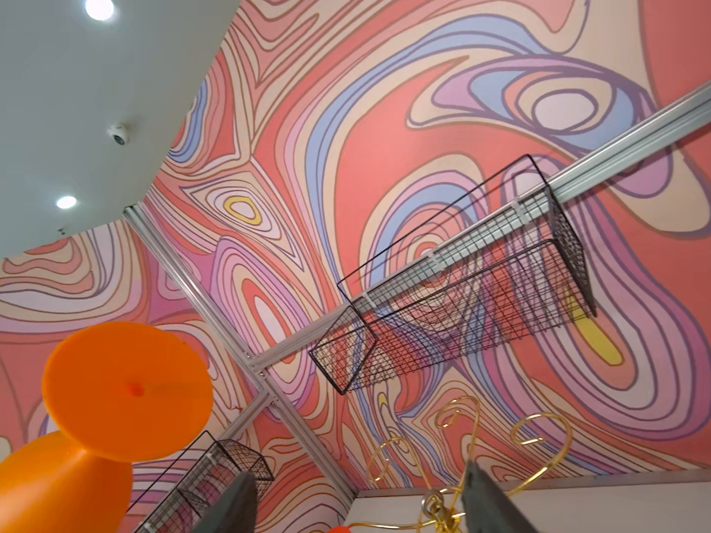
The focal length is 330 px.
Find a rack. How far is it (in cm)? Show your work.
Location: (498, 284)
Edges: (421, 223), (462, 355)
Span in the image = √((462 − 421)² + (355 − 223)²) = 138 px
Actual span ≈ 24.6 cm
Distance from the camera = focal length × actual span ÷ span in the image = 330 × 24.6 ÷ 138 = 58.8 cm
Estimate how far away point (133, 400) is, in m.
0.166
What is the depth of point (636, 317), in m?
0.472
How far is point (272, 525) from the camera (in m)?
0.826
